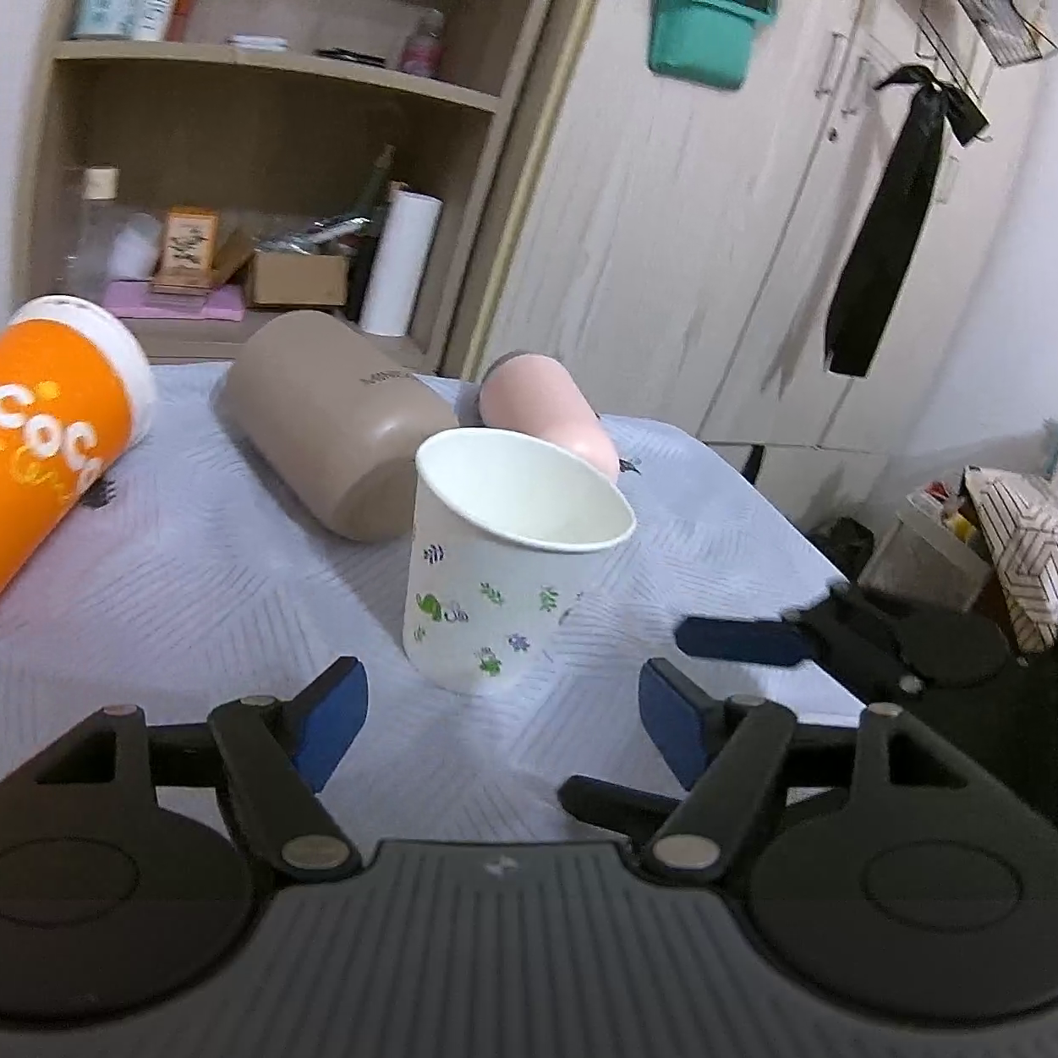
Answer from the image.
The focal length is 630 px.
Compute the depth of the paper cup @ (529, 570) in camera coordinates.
0.192 metres
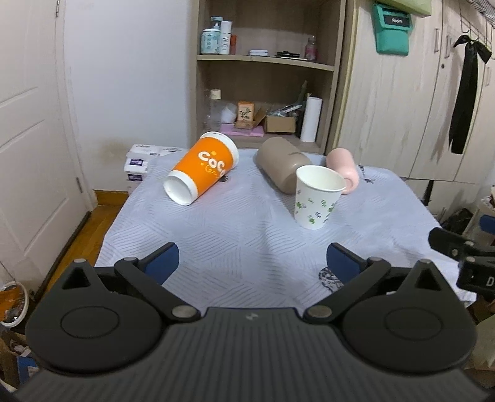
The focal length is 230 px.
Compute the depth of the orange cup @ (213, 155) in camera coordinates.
0.392 metres
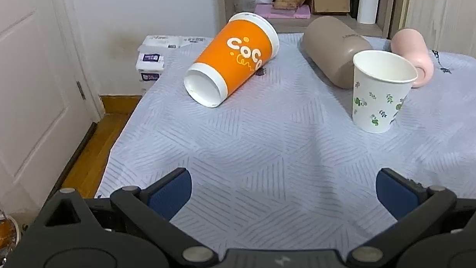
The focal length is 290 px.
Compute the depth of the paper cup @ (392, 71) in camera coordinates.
0.330 metres
